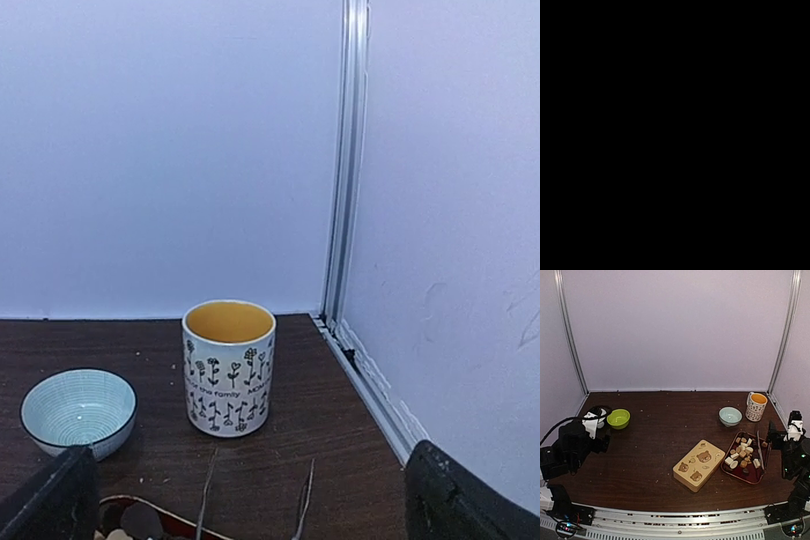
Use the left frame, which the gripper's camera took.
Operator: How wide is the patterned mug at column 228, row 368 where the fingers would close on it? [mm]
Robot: Approx. 82 mm
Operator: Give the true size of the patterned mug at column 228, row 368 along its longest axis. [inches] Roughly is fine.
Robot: Approx. 6 in
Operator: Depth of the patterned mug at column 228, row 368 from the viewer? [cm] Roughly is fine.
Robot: Approx. 33 cm
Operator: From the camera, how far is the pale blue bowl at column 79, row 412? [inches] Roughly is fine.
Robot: Approx. 14 in
